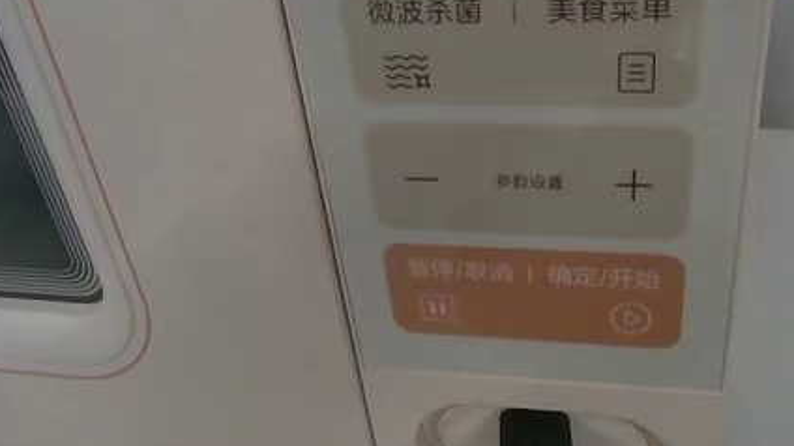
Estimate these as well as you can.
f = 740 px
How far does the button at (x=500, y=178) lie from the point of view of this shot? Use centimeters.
13.6

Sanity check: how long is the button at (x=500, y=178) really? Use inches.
2.3

